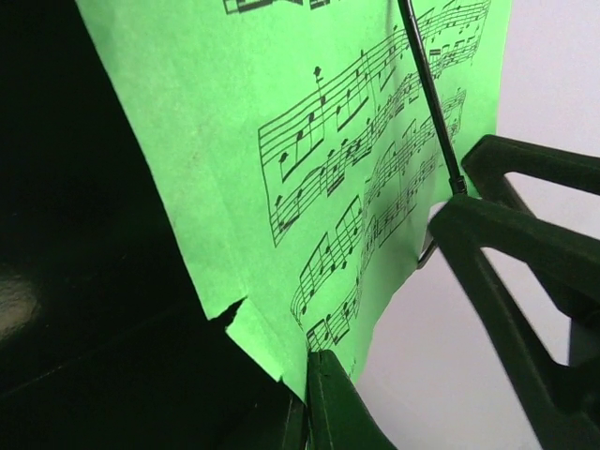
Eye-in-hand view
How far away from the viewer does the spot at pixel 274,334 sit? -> 8 centimetres
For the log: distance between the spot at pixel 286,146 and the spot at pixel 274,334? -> 4 centimetres
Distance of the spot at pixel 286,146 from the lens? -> 8 centimetres
